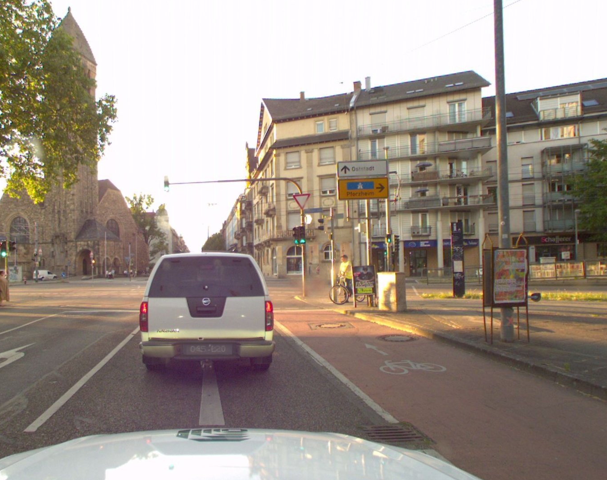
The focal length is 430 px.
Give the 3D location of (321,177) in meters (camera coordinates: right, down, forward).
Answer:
(1.46, -6.91, 51.51)

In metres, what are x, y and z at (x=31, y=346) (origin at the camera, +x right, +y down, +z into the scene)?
(-5.34, 2.06, 7.51)

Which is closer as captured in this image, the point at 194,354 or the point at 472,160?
the point at 194,354

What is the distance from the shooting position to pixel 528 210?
5183cm

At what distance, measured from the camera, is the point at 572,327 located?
963 centimetres

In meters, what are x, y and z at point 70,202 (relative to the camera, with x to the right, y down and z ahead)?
(-41.47, -6.78, 70.62)

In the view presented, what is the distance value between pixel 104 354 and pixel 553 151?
2105 inches

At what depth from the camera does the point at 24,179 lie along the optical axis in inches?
836

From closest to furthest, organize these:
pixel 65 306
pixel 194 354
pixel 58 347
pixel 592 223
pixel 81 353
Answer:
pixel 194 354 → pixel 81 353 → pixel 58 347 → pixel 65 306 → pixel 592 223

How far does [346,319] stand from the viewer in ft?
38.4

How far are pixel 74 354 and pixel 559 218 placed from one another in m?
53.1

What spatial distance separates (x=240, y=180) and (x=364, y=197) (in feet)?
27.9

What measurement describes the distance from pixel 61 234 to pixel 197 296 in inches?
3026

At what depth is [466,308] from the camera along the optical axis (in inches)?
485

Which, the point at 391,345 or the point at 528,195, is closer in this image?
the point at 391,345

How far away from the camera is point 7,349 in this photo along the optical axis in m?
7.34

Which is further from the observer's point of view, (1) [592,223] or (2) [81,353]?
(1) [592,223]

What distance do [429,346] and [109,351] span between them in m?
5.63

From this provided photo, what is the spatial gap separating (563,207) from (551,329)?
46958 millimetres

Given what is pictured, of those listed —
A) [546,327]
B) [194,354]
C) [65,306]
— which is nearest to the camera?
[194,354]

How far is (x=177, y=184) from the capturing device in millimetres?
21317

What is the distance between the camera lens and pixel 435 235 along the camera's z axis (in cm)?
4960

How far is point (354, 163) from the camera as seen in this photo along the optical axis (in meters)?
14.0
